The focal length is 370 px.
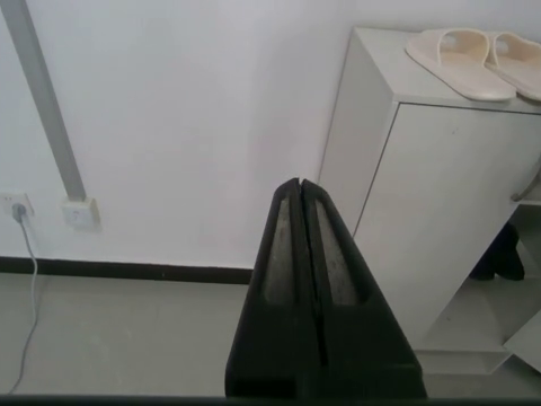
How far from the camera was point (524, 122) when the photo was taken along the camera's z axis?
0.525 metres

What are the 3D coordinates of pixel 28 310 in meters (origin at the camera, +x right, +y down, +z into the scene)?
(-0.708, 0.315, 1.069)

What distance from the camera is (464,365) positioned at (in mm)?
1097

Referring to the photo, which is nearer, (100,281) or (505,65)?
(505,65)

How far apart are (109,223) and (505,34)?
0.988 metres

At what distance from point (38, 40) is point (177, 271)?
0.698m

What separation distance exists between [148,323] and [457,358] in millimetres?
933

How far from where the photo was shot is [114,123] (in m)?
0.846

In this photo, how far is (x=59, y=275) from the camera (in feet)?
3.774

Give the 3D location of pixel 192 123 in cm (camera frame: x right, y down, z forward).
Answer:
(-18.1, -18.3, 85.1)

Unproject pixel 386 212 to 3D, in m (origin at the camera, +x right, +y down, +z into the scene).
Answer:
(0.193, 0.016, 0.618)

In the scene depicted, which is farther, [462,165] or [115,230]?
[115,230]

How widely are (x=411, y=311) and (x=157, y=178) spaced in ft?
2.273

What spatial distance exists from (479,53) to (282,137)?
0.433m

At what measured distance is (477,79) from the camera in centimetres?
50.8

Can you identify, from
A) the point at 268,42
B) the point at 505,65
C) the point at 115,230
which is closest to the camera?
the point at 505,65

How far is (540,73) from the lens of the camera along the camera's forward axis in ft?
1.805

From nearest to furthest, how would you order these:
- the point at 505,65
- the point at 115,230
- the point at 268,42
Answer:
1. the point at 505,65
2. the point at 268,42
3. the point at 115,230

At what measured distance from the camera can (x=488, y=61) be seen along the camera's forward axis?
1.847 feet

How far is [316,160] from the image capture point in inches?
36.03

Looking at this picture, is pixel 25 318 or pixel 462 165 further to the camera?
pixel 25 318

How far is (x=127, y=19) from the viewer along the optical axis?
2.361 ft

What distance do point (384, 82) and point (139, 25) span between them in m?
0.502
